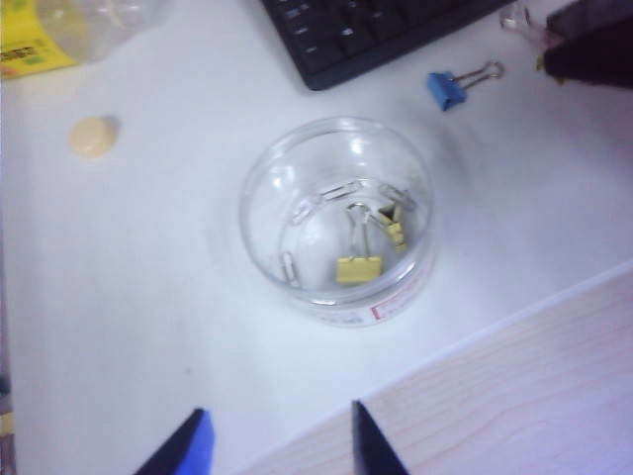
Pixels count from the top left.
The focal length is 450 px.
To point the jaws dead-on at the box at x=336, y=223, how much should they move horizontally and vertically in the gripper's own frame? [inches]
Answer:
right: 0.6 / down: 2.0
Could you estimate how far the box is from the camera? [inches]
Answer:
11.3
